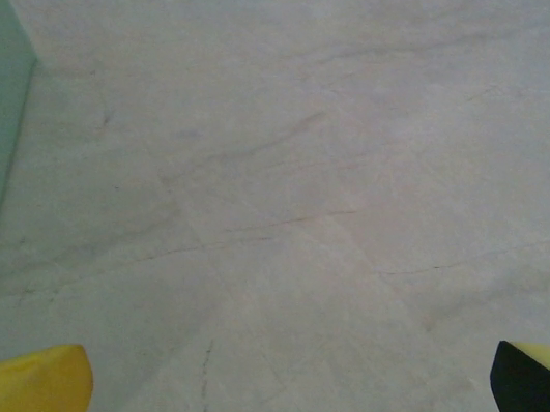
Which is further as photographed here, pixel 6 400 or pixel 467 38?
pixel 467 38

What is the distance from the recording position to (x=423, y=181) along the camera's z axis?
191 millimetres

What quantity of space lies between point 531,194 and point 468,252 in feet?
0.154

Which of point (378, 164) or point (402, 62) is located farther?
point (402, 62)

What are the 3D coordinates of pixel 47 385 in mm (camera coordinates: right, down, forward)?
(-44, 35, 78)

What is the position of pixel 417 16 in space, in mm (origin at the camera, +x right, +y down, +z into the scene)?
(100, -133, 282)

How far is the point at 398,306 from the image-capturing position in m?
0.155

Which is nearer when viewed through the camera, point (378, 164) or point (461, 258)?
point (461, 258)

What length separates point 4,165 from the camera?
0.216 meters

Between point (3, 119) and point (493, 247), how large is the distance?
0.829 ft

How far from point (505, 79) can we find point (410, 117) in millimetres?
68

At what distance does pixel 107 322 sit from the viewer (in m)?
0.161

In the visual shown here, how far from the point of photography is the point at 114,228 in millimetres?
190

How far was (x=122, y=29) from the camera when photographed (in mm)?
299

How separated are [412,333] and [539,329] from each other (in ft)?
0.151

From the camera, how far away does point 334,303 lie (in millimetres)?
158

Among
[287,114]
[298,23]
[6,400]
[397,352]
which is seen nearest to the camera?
[6,400]

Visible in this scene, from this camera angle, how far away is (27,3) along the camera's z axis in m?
0.336

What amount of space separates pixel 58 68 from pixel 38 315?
0.180 meters

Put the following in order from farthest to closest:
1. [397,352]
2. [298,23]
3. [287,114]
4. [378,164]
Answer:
1. [298,23]
2. [287,114]
3. [378,164]
4. [397,352]

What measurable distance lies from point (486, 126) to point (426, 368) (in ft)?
0.439

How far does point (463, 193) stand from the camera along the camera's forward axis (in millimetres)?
185

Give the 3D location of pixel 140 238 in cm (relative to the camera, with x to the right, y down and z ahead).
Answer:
(-6.1, 1.5, 18.5)
